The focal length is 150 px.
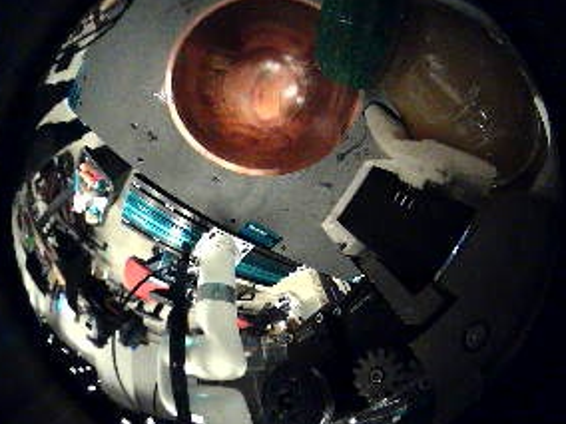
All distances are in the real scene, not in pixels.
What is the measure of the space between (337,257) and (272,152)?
365 millimetres

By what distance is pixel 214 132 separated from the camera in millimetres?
145

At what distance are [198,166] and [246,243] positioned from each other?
0.922ft

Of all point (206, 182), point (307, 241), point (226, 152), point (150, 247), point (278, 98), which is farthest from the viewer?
point (150, 247)

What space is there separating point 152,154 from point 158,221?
0.823 feet

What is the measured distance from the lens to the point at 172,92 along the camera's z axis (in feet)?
0.303

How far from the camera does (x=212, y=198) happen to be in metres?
0.253

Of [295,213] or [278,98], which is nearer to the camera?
[278,98]

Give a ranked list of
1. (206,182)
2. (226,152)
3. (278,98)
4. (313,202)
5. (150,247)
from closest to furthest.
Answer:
1. (226,152)
2. (278,98)
3. (206,182)
4. (313,202)
5. (150,247)

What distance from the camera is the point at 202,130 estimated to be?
0.132 meters

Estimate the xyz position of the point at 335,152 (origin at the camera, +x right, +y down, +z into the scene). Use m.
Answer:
(0.091, -0.102, 0.246)

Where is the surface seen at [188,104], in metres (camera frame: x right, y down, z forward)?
(-0.095, -0.104, 0.116)

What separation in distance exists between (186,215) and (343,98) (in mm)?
419

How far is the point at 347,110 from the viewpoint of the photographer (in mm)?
131

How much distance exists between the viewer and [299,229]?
12.98 inches

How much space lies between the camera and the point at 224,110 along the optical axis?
156mm

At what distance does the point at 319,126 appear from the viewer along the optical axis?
0.516 ft

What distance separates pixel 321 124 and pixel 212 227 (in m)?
0.364

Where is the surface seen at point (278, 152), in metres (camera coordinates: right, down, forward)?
(-0.006, -0.066, 0.163)

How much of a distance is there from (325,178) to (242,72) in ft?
0.701

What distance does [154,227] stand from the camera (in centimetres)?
36.8

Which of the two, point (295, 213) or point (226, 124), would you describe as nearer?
point (226, 124)
